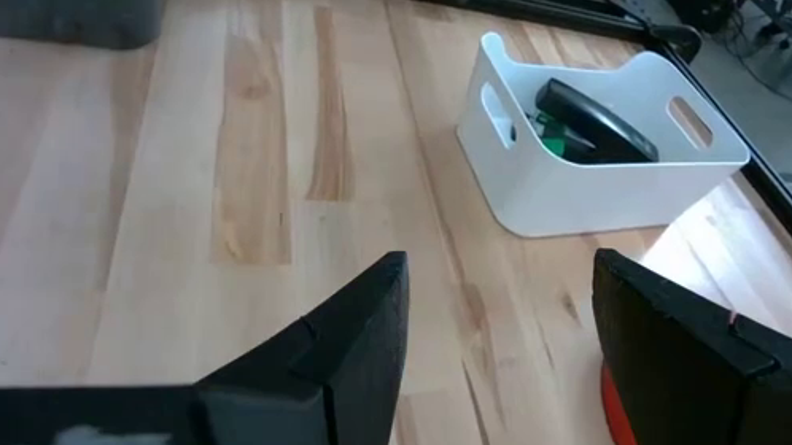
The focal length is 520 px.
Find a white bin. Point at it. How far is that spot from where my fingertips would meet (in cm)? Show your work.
Where the fingertips would meet: at (513, 279), depth: about 10.9 cm
White bin: at (555, 196), depth: about 33.3 cm
Forward = object depth - fingertip depth = 33.3 - 10.9 = 22.4 cm
Right of the fingertips: about 4.9 cm
Down from the fingertips: about -1.5 cm
Total distance = sqrt(forward^2 + right^2 + down^2) = sqrt(22.4^2 + 4.9^2 + (-1.5)^2) = 23.0 cm
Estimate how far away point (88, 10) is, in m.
0.327
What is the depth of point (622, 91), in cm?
46.1
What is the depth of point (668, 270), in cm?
39.5
